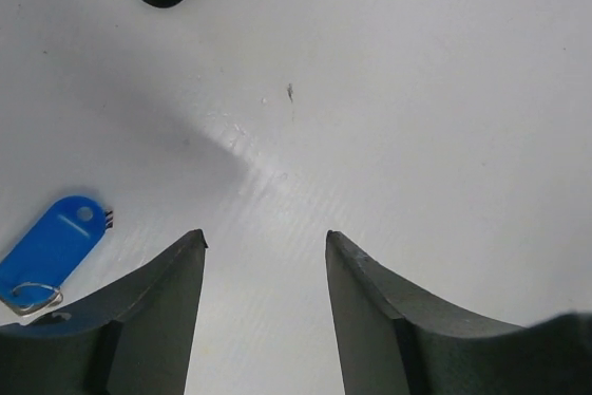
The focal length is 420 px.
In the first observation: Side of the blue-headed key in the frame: left.
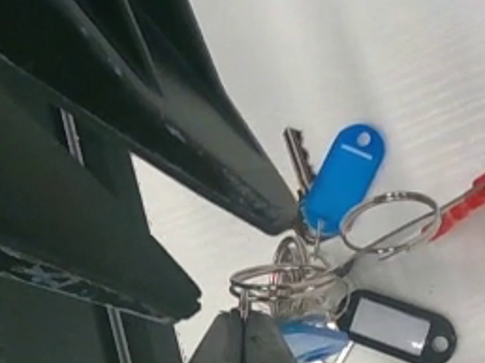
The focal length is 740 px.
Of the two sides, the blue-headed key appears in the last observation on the right.
